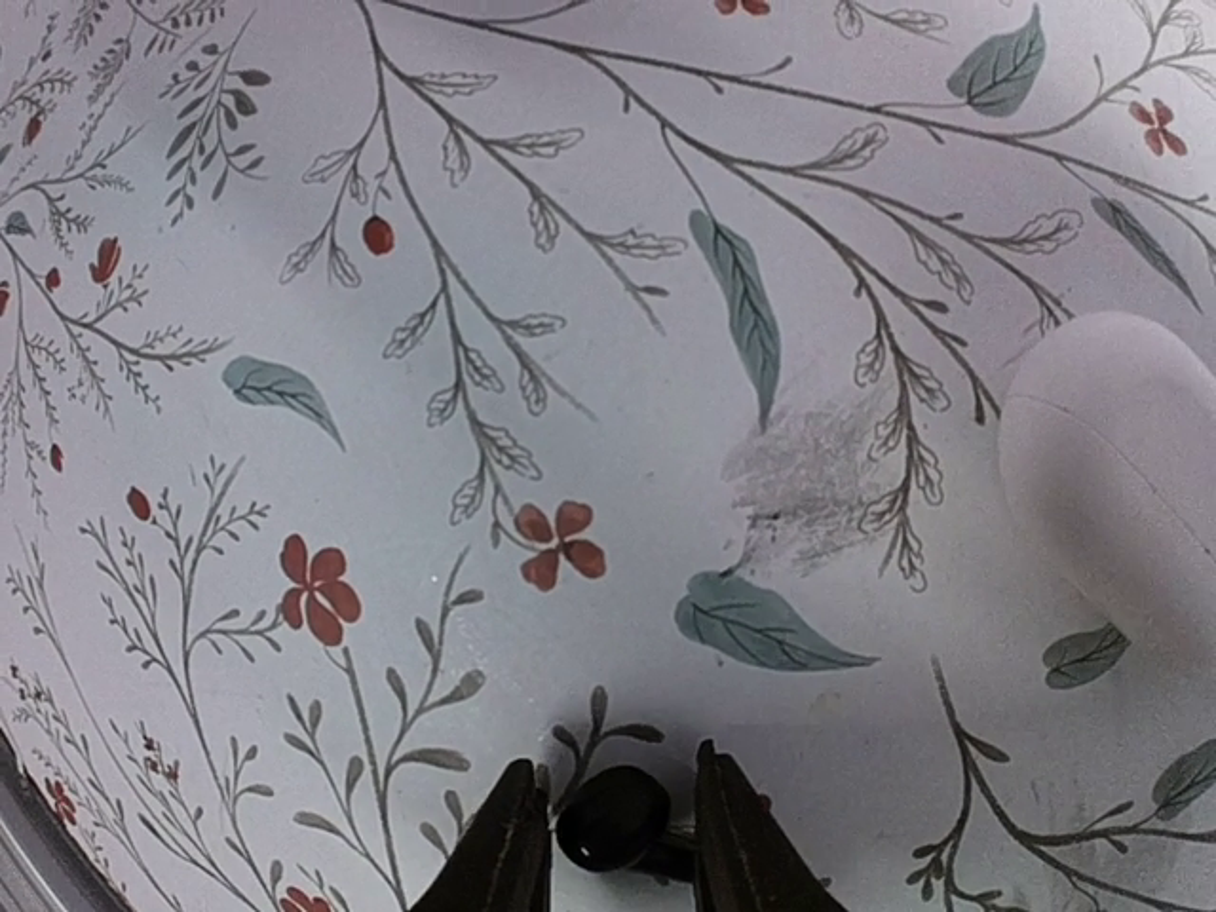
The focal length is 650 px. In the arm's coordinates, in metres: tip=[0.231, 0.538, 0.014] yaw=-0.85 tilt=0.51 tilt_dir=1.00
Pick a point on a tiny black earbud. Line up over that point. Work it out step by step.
Tiny black earbud: at (614, 821)
Spot straight below the gripper: (618, 783)
Offset right in the picture ≈ -0.001 m
Offset up in the picture ≈ -0.006 m
Picture right, in the arm's axes = (cos(yaw), sin(yaw)) = (cos(-0.85), sin(-0.85)) = (0.660, -0.751)
Picture up, in the arm's axes = (-sin(yaw), cos(yaw)) = (0.751, 0.660)
Move = offset right × picture right + offset up × picture up = -0.001 × (0.660, -0.751) + (-0.006) × (0.751, 0.660) = (-0.005, -0.003) m
Goal = tip + move = (0.231, 0.538) + (-0.005, -0.003) = (0.226, 0.535) m
Length of the move = √((-0.005)² + (-0.003)²) = 0.006 m
Lined up already (within 0.02 m)? 0.006 < 0.02, so yes
